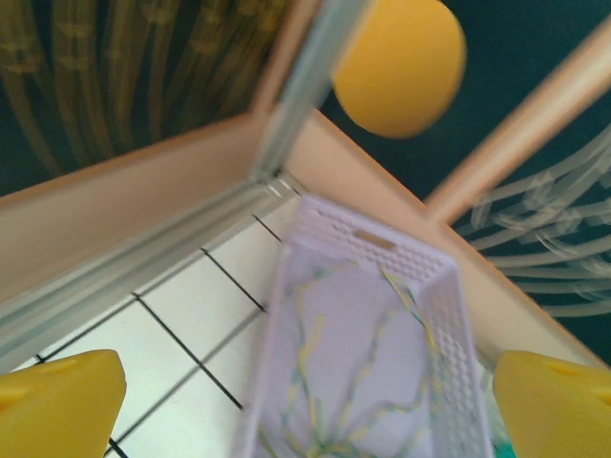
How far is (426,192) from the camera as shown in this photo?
53.2 cm

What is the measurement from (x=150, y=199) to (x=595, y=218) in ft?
1.688

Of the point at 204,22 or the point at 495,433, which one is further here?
the point at 495,433

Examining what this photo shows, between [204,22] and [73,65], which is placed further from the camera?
[204,22]

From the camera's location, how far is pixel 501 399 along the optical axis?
3.62 inches

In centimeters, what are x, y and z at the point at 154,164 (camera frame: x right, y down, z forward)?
(-16.3, -7.3, 41.1)

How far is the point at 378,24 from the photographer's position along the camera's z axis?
0.467m

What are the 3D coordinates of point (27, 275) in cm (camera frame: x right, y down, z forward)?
(-26.2, 4.2, 35.5)

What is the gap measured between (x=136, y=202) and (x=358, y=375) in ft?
1.081

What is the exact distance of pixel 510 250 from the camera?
501 millimetres

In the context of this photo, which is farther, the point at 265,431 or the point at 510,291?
the point at 510,291

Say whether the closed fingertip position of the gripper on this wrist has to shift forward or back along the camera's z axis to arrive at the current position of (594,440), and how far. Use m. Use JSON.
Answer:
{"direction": "back", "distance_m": 0.030}

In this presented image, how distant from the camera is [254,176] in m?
0.613

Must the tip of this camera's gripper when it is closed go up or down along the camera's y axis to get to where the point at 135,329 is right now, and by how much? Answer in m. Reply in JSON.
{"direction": "down", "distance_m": 0.067}

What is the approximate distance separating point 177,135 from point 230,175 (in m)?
0.157

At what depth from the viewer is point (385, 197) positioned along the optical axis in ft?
1.881

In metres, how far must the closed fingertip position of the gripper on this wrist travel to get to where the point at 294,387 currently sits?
0.348

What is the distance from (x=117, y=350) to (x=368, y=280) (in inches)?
13.37

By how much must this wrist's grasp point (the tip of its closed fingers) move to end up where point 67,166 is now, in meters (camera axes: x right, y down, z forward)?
(-0.206, -0.090, 0.231)

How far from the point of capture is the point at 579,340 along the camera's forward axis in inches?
19.72

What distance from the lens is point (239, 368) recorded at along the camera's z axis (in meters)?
0.406

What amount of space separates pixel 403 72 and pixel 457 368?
37.6 cm

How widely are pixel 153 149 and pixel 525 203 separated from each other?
44.2cm

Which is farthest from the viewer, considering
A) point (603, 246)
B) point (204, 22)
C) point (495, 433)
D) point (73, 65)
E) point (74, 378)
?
point (495, 433)

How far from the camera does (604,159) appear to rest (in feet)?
1.312

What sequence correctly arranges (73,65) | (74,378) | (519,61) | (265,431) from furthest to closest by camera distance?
(519,61)
(265,431)
(73,65)
(74,378)

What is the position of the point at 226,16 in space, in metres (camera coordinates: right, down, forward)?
(-0.070, -0.197, 0.343)
